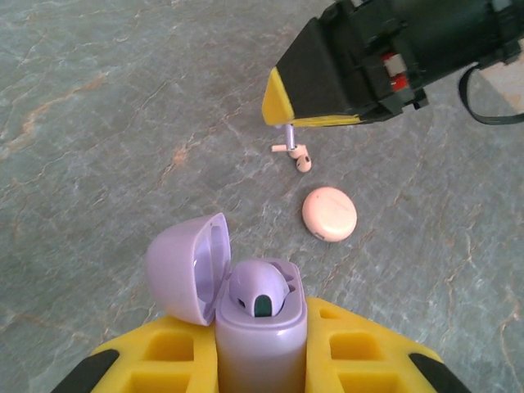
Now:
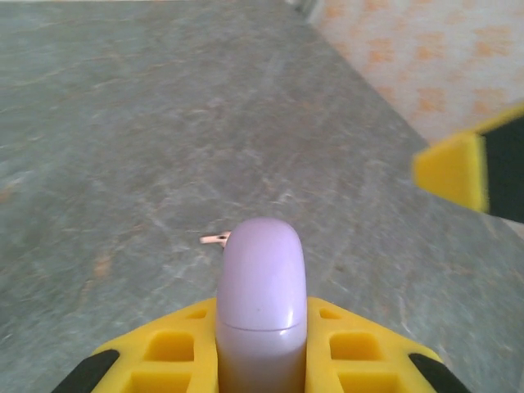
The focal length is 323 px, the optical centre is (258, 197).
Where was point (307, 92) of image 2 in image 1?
hidden
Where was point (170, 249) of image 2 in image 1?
[242, 152]
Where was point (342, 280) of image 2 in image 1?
[408, 208]
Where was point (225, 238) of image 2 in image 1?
[294, 149]
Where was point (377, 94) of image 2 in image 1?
hidden
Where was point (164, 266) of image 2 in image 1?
[236, 166]
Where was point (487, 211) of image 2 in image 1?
moved
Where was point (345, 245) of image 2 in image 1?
[412, 177]
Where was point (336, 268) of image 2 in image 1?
[401, 196]
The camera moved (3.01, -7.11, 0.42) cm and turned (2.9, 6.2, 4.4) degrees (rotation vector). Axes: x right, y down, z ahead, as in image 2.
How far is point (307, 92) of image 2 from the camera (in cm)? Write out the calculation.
Same point in image 1: hidden, so can't triangulate
Depth ≈ 51.7 cm
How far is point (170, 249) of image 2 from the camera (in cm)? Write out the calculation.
Same point in image 1: (242, 152)
Lens distortion: small
With the camera's turn undone = (242, 152) rotated by (-2.9, -6.2, -4.4) degrees = (204, 171)
Parallax in y = 171 - 249 = -78 px
Pixels from centre = 171 - 197 = -26 px
Depth = (focal length · move down - pixels from centre · move ahead) / parallax = (323 · (-7.11) - (-26) · 0.42) / (-78) = (-2296.53 - (-10.92)) / (-78) = -2285.61 / (-78) = 29.3 cm
